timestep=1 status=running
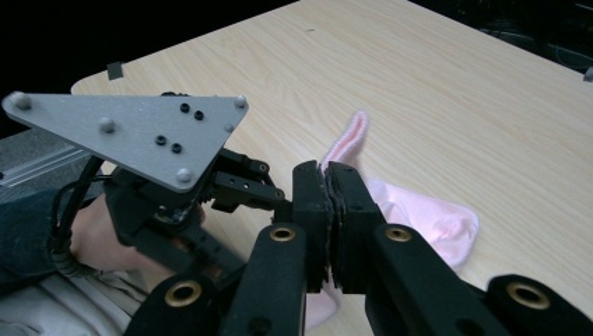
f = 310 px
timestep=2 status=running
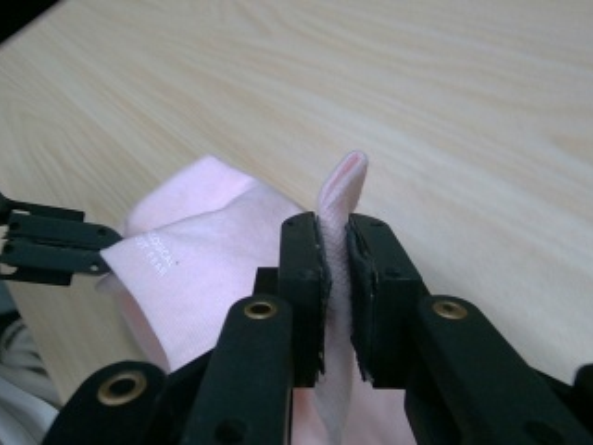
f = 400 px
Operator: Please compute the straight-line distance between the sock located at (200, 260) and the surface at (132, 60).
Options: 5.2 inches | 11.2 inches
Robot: 11.2 inches
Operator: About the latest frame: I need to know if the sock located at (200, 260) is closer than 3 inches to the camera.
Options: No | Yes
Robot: No
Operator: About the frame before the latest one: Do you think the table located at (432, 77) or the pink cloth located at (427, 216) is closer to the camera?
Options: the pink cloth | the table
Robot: the pink cloth
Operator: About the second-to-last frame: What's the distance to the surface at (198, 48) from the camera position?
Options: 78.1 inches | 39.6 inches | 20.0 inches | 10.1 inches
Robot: 20.0 inches
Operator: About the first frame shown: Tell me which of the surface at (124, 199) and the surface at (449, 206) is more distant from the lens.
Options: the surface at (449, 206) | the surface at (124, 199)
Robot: the surface at (449, 206)
